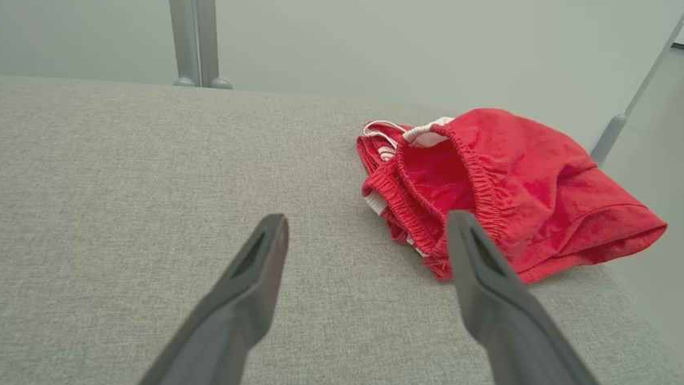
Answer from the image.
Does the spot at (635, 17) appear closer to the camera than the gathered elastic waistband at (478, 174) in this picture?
No.
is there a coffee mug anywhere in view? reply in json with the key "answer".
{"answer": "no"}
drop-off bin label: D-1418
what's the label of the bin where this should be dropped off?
the drop-off bin label is D-1418.
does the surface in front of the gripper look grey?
yes, the surface looks grey.
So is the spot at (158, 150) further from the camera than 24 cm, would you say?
Yes.
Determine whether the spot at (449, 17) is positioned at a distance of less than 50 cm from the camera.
No.
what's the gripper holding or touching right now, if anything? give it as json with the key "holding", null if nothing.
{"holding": null}
